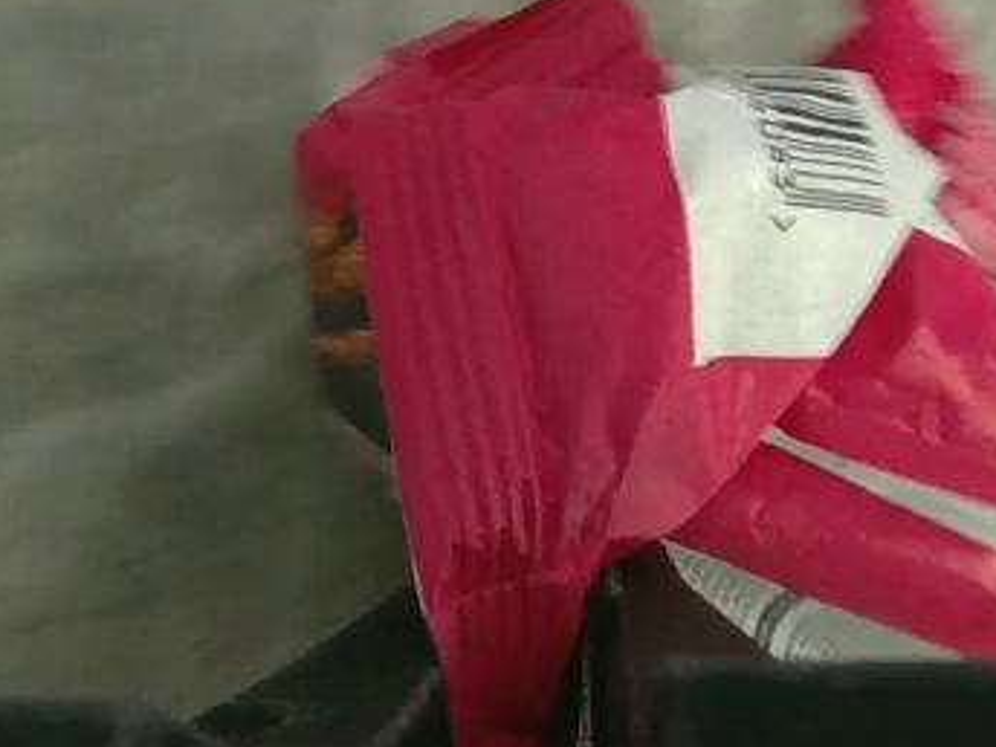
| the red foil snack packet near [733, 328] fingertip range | 3.7 centimeters. |
